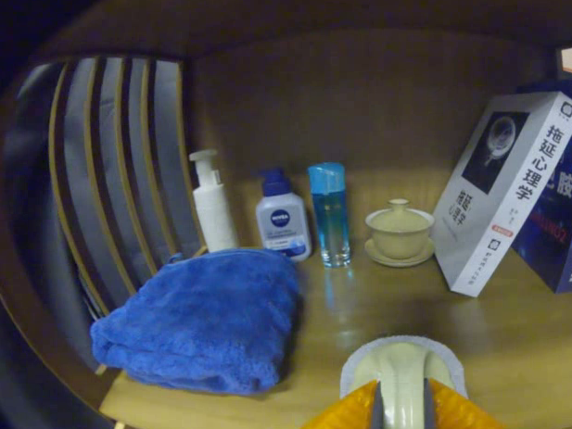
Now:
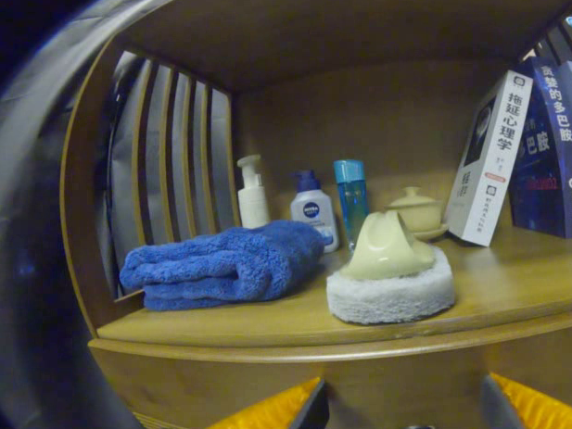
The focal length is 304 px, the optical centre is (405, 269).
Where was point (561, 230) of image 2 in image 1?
[553, 282]
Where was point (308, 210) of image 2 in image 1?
[276, 219]
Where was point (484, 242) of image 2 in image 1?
[474, 293]
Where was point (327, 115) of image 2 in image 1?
[303, 88]
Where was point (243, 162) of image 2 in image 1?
[197, 157]
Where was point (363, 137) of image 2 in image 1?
[345, 119]
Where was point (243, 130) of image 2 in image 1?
[197, 103]
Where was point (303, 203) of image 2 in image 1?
[271, 210]
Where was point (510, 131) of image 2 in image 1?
[536, 176]
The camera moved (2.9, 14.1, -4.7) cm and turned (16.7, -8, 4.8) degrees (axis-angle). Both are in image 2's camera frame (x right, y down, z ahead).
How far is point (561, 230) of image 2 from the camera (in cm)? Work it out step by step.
Same point in image 1: (553, 282)
Lens distortion: too large to triangulate
Depth: about 32.3 cm
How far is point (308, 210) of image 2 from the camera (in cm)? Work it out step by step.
Same point in image 1: (276, 219)
Lens distortion: too large to triangulate
Depth: about 40.5 cm
